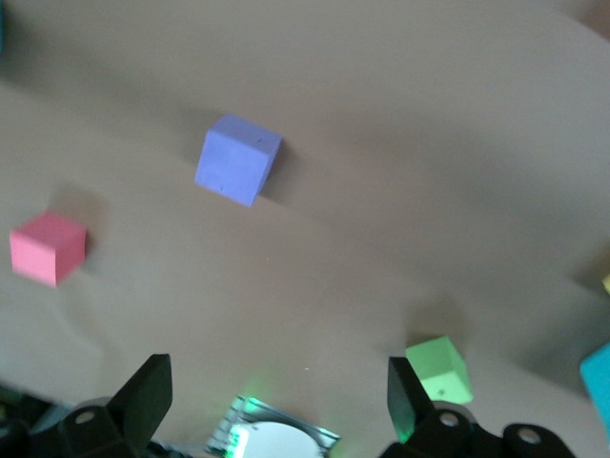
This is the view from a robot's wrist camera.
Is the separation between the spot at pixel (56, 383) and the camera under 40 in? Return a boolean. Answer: True
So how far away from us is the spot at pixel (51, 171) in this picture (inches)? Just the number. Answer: 18.2
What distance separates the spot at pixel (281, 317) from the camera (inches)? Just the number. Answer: 20.7
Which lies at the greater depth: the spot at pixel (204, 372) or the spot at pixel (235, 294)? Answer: spot at pixel (204, 372)
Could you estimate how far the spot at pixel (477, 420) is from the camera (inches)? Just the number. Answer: 22.4
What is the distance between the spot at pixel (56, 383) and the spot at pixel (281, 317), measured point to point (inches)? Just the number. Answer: 20.0
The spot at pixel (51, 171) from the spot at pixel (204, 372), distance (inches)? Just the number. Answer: 14.9
